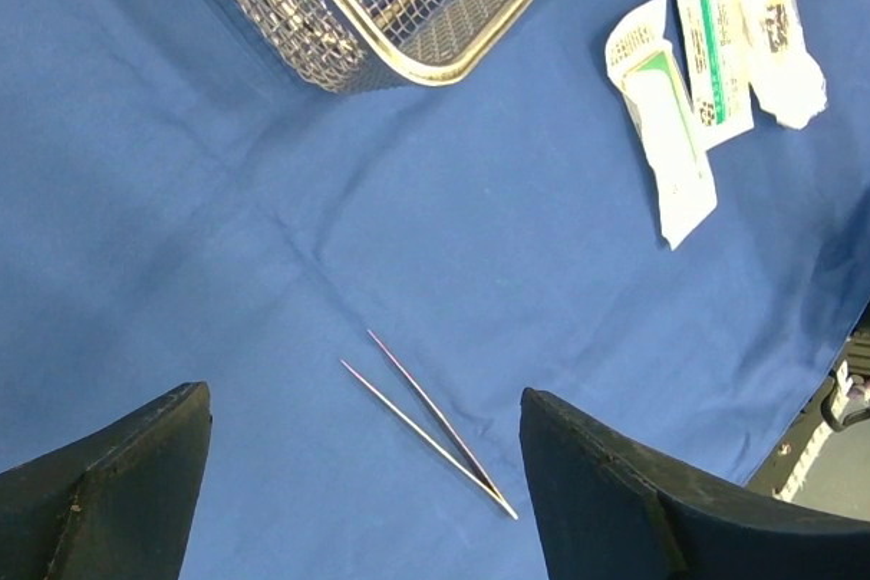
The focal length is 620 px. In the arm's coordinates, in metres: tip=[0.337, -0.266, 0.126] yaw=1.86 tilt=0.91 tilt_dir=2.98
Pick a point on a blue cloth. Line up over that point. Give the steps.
Blue cloth: pixel (92, 220)
Where the gripper would land: (236, 351)
Offset right in the image ~ -0.050 m
Offset up in the image ~ 0.048 m
Image right, in the arm's axes = (cos(yaw), sin(yaw)) = (cos(1.86), sin(1.86)) = (-0.285, 0.958)
Image up, in the arm's axes = (-sin(yaw), cos(yaw)) = (-0.958, -0.285)
Move = offset right * image right + offset up * image up = -0.050 * (-0.285, 0.958) + 0.048 * (-0.958, -0.285) = (-0.032, -0.062) m
New position = tip + move = (0.337, -0.266) + (-0.032, -0.062) = (0.305, -0.328) m
Length of the move = sqrt((-0.032)**2 + (-0.062)**2) = 0.070 m
Lined up before the move (within 0.02 m)? 0.070 >= 0.02, so no
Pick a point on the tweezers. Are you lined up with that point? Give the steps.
Tweezers: pixel (481, 478)
Where the gripper would land: (236, 351)
Offset right in the image ~ 0.124 m
Offset up in the image ~ -0.073 m
Image right, in the arm's axes = (cos(yaw), sin(yaw)) = (cos(1.86), sin(1.86)) = (-0.285, 0.958)
Image up, in the arm's axes = (-sin(yaw), cos(yaw)) = (-0.958, -0.285)
Move = offset right * image right + offset up * image up = 0.124 * (-0.285, 0.958) + (-0.073) * (-0.958, -0.285) = (0.035, 0.140) m
New position = tip + move = (0.337, -0.266) + (0.035, 0.140) = (0.372, -0.126) m
Length of the move = sqrt(0.035**2 + 0.140**2) = 0.144 m
Lined up (within 0.02 m)? 0.144 >= 0.02, so no
